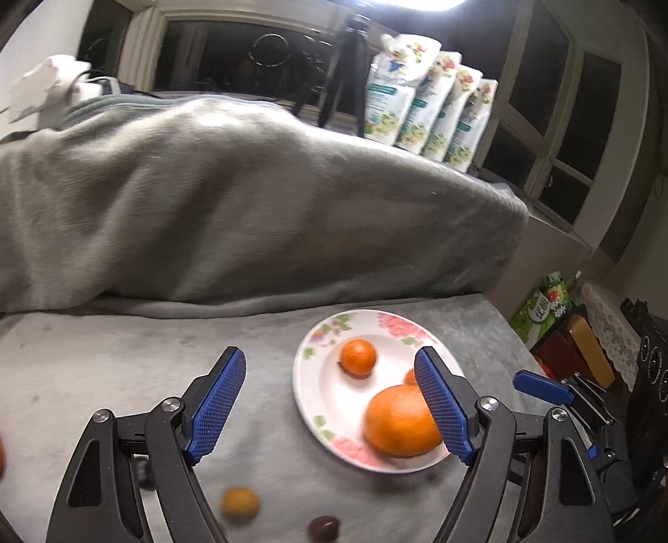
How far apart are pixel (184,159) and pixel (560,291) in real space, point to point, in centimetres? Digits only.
87.9
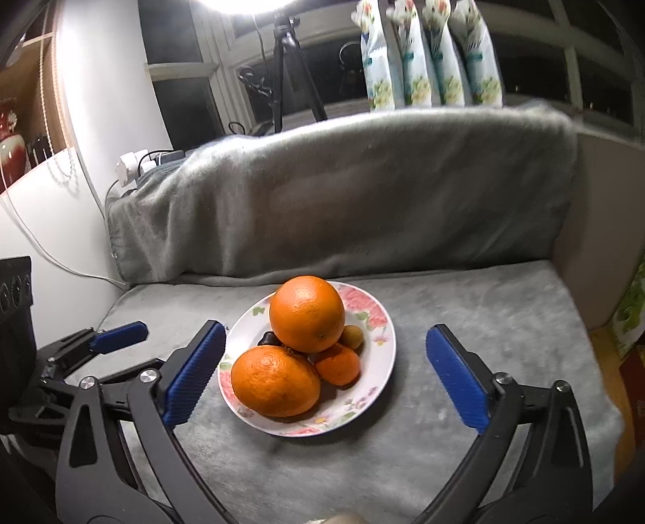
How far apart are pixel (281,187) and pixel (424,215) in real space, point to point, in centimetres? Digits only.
16.6
